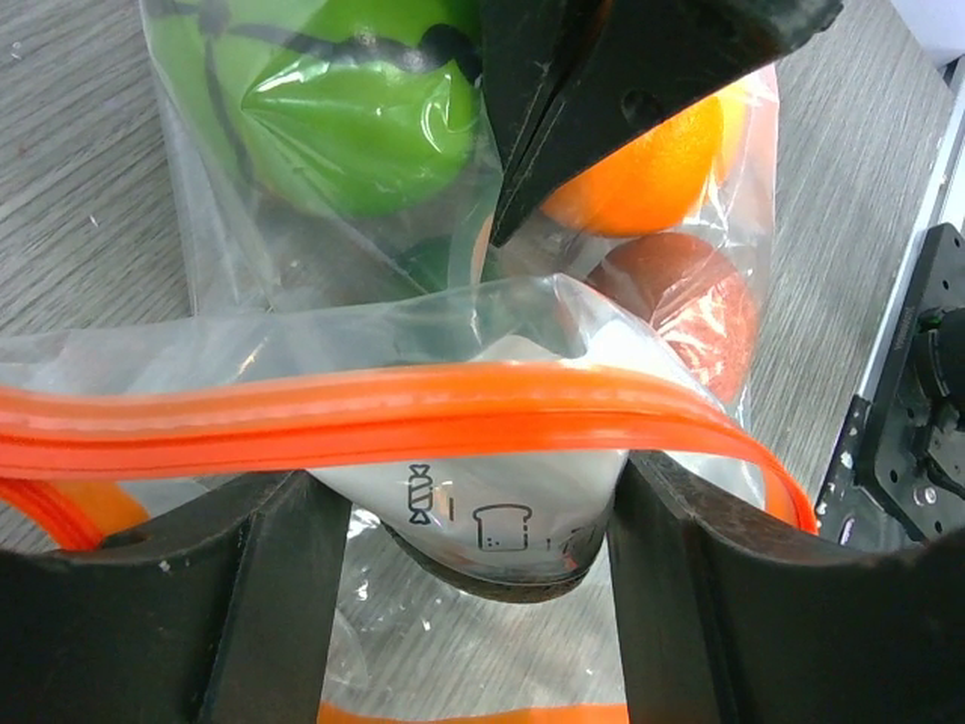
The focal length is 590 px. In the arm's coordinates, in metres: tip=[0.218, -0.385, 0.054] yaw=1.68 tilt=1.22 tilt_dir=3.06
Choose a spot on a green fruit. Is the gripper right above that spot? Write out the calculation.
Green fruit: pixel (333, 104)
Going straight down, the gripper lands at: (473, 431)
Error right in the image ≈ -0.048 m
Error up in the image ≈ 0.055 m
Image right, in the arm's axes = (cos(yaw), sin(yaw)) = (cos(1.68), sin(1.68)) = (-0.109, 0.994)
Image up, in the arm's axes = (-sin(yaw), cos(yaw)) = (-0.994, -0.109)
Move = error right × image right + error up × image up = -0.048 × (-0.109, 0.994) + 0.055 × (-0.994, -0.109) = (-0.049, -0.054) m
Goal = tip + move = (0.218, -0.385) + (-0.049, -0.054) = (0.169, -0.439) m
Distance to move = √((-0.049)² + (-0.054)²) = 0.073 m
Lined up (within 0.02 m)? 0.073 ≥ 0.02, so no
